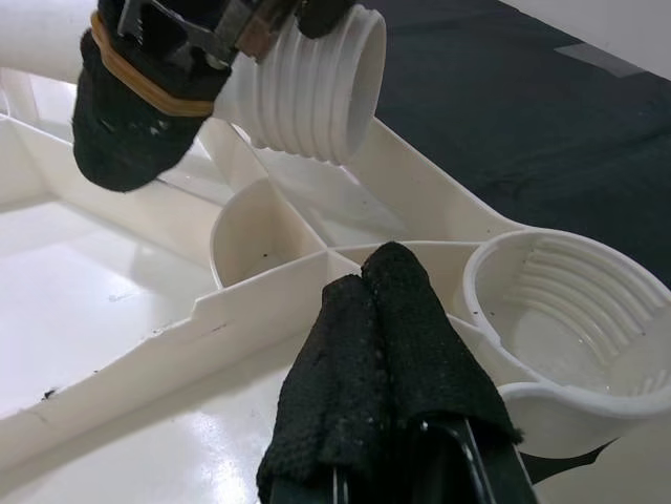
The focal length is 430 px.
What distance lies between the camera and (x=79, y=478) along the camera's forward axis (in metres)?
0.113

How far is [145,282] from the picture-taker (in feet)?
0.545

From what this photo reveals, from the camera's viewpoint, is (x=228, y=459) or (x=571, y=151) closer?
(x=228, y=459)

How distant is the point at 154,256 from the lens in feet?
0.577

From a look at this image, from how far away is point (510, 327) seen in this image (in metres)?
0.156

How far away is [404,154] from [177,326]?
0.468 feet

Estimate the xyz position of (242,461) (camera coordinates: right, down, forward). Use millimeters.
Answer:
(-30, 64, 124)

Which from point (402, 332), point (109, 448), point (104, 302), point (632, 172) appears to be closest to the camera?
point (402, 332)

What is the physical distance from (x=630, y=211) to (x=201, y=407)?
24.5cm

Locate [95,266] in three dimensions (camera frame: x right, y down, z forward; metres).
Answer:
(-0.101, 0.008, 0.169)

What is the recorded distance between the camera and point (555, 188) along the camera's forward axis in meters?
0.247

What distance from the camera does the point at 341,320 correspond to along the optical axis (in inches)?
2.73

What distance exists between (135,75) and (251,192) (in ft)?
0.187

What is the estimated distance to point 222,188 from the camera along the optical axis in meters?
0.213

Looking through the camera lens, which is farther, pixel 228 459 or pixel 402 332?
pixel 228 459

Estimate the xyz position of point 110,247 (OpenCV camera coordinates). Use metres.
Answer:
(-0.100, 0.001, 0.177)

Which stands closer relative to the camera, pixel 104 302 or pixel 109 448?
pixel 109 448

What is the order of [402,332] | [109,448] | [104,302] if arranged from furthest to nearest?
[104,302], [109,448], [402,332]

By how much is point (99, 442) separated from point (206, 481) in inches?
1.31

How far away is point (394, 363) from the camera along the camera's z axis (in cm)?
6.2

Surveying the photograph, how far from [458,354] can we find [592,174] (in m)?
0.253

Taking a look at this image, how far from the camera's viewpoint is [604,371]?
14.2cm
